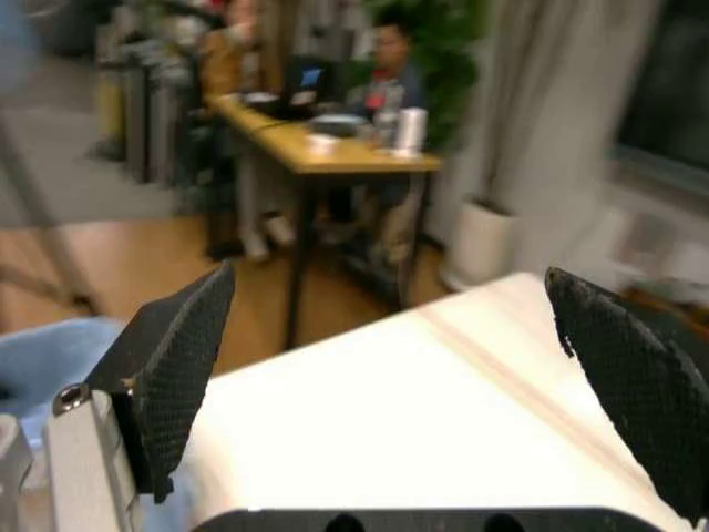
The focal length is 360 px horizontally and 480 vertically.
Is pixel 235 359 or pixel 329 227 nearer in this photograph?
pixel 235 359

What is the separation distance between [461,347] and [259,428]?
327 millimetres

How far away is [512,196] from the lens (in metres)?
2.481

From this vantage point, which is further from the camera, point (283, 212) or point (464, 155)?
point (464, 155)

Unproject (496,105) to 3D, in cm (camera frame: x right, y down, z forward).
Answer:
(93.0, -78.7, 228.8)

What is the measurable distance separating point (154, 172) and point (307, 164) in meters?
2.078

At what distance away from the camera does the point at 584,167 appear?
2115 millimetres

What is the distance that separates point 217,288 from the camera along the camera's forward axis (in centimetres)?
10.3

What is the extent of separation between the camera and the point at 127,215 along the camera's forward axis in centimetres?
236.8

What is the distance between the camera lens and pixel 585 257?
2139 millimetres

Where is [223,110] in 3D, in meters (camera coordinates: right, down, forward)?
(-0.611, -0.569, 1.703)

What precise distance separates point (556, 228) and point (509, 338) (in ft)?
6.438

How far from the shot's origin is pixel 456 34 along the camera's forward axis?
2288mm

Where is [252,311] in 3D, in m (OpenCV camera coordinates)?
(-0.524, 0.166, 1.896)

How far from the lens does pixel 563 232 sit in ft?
7.314

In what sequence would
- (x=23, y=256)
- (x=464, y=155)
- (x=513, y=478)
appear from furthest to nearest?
1. (x=464, y=155)
2. (x=23, y=256)
3. (x=513, y=478)

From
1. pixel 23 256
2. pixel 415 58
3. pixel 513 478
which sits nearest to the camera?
pixel 513 478

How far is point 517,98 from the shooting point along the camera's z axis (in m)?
2.218

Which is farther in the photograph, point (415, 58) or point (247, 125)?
point (415, 58)

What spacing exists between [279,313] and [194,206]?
45.26 inches

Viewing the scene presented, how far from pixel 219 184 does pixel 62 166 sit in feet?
5.255

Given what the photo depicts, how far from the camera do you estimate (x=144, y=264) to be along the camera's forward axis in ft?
6.599

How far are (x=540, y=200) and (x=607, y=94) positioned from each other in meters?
0.560
